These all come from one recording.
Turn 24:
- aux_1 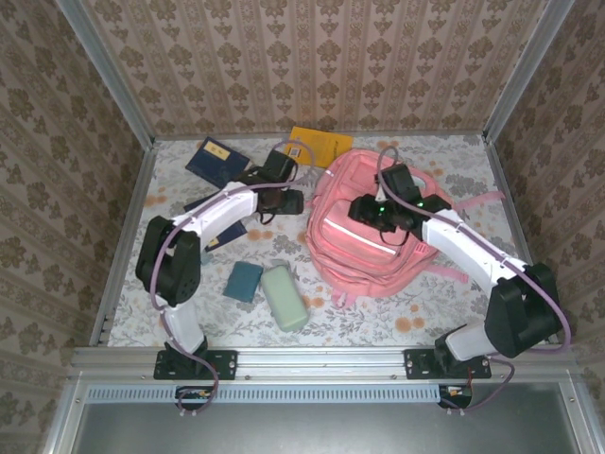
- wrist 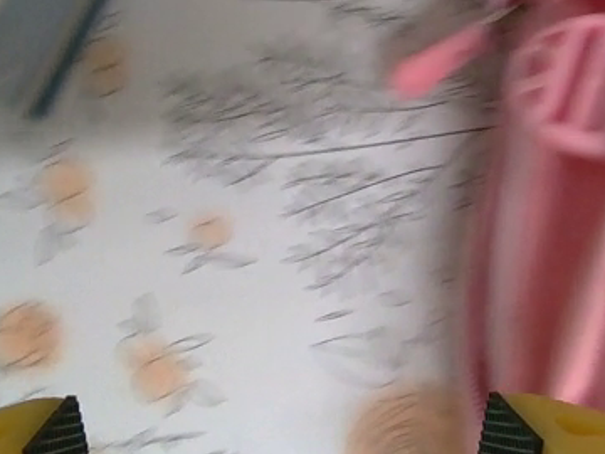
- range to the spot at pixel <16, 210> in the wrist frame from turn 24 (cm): 17.5
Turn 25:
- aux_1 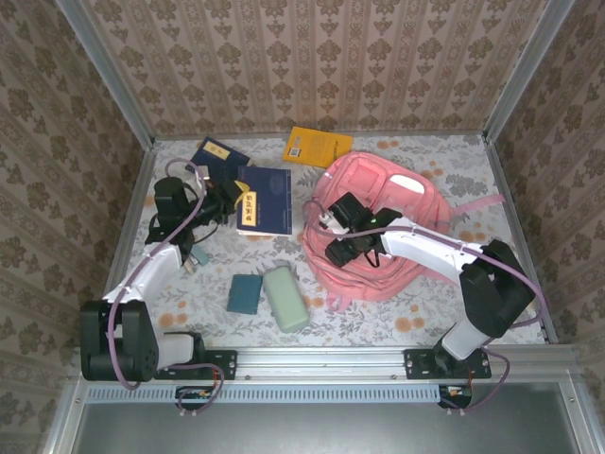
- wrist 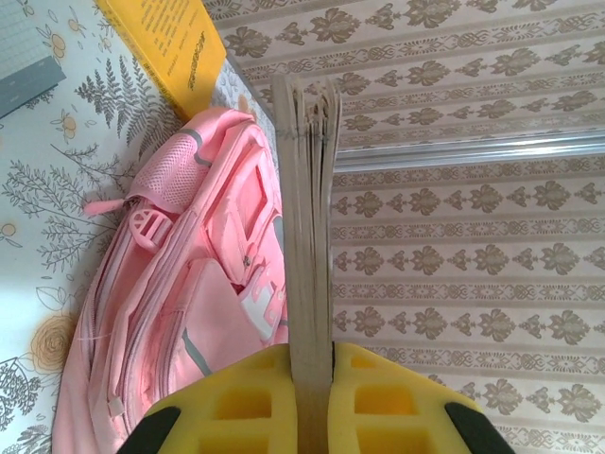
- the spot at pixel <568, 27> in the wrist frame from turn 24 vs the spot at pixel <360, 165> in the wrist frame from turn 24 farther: spot at pixel <360, 165> in the wrist frame from turn 24
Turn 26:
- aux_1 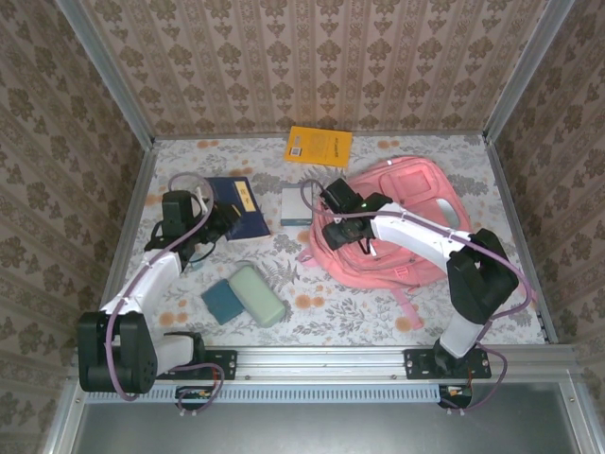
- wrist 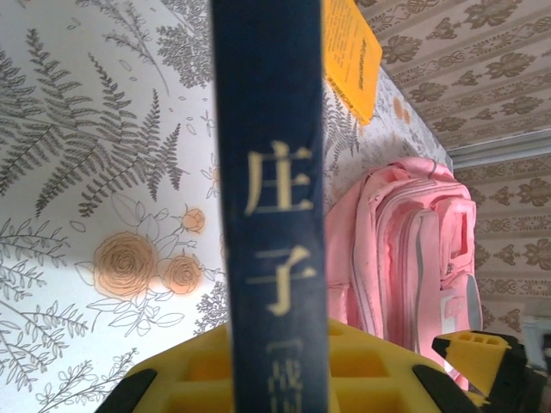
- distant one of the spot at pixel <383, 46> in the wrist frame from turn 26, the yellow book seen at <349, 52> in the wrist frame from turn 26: spot at pixel <383, 46> in the wrist frame from turn 26
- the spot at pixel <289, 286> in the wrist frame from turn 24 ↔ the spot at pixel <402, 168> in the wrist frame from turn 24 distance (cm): 4.7
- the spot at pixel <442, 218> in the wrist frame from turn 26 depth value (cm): 45.2
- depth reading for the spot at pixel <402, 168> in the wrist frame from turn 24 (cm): 19.3
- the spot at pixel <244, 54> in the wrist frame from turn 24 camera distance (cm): 18.3
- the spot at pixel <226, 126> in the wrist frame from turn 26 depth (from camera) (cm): 4.3
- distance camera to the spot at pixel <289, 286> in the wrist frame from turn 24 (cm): 18.9
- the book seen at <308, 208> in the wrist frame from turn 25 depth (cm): 8.0
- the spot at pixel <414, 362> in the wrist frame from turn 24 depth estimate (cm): 19.6
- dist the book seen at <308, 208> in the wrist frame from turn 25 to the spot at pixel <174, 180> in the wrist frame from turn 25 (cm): 29.0
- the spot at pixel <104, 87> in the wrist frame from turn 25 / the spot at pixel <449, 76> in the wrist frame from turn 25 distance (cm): 54.4
